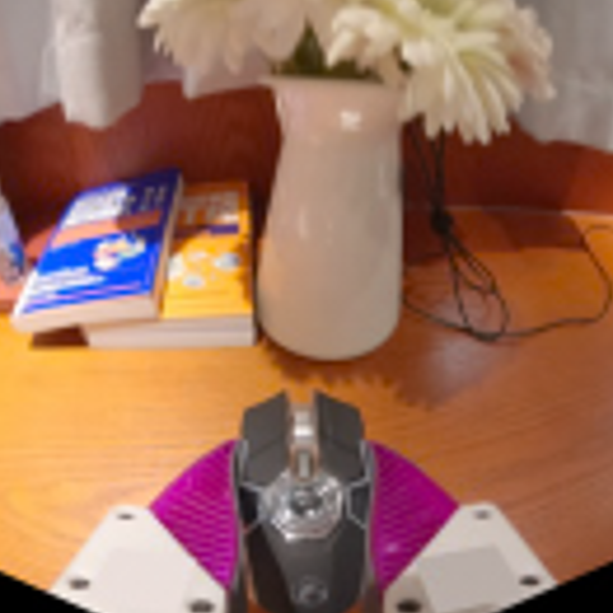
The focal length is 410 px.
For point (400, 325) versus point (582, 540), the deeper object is point (400, 325).
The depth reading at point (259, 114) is 41.3 cm.
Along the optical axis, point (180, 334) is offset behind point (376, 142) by 9.8 cm.
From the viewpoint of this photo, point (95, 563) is 7.1 cm away.
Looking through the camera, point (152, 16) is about 17.6 cm away.
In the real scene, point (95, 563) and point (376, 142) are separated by 24.6 cm, point to point.
